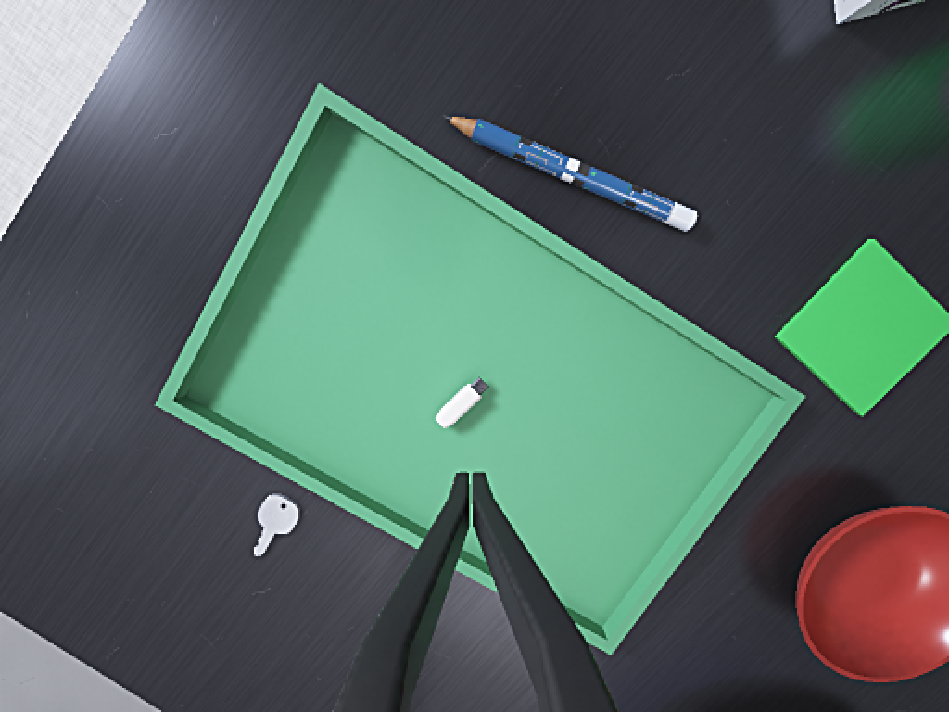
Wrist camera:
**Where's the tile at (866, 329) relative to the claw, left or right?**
right

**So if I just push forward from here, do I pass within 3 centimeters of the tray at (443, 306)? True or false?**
false

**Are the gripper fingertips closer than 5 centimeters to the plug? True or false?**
false

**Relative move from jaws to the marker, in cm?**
right: 5.7 centimeters, up: 11.9 centimeters, forward: 11.7 centimeters

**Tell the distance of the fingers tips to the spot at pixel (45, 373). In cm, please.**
approximately 28.2 centimeters

